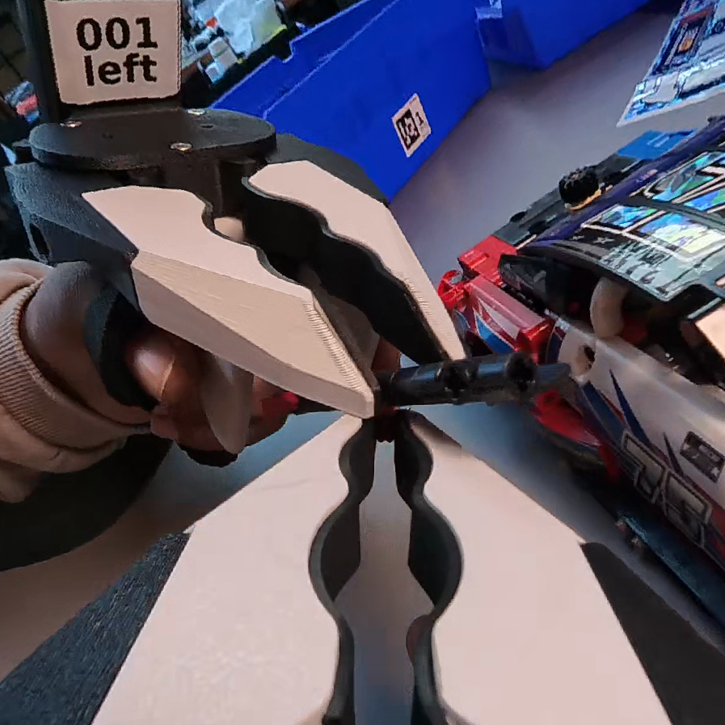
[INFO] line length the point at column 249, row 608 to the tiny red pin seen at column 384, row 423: 6 cm
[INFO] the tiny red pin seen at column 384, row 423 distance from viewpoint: 13 cm
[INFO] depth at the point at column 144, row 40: 22 cm
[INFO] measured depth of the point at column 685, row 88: 40 cm
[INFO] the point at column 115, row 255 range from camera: 15 cm
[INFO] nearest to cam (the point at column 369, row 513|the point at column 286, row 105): the point at column 369, row 513
